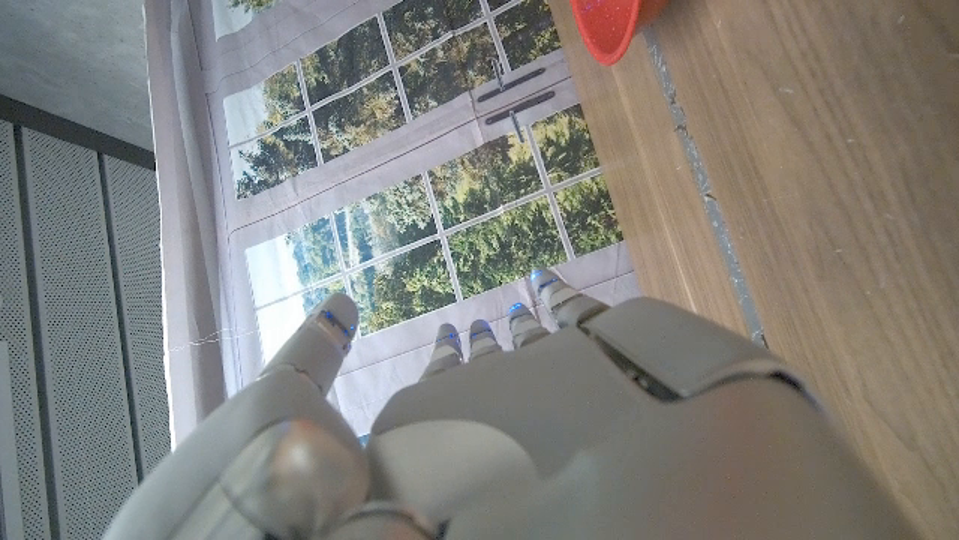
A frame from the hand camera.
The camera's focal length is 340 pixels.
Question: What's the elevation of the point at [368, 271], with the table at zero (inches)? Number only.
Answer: 17.1

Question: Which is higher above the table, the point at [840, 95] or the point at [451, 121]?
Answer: point at [451, 121]

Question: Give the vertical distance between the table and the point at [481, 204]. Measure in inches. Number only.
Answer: 8.0

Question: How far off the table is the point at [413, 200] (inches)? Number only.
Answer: 12.7

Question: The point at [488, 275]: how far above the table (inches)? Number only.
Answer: 8.8

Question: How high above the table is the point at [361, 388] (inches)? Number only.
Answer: 19.2

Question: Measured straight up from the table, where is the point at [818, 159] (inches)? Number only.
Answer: 0.0

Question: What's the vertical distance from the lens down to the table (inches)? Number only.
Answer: 6.0

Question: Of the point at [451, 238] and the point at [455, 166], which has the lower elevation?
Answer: point at [455, 166]

